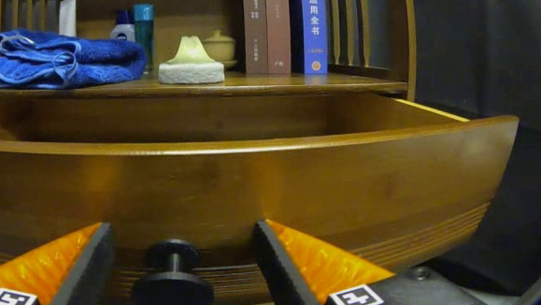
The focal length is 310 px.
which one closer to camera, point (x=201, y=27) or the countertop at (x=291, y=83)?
the countertop at (x=291, y=83)
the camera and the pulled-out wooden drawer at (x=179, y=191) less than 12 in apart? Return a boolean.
true
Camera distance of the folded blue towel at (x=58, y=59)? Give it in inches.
10.2 in
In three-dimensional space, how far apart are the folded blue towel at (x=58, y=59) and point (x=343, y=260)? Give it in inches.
13.3 in
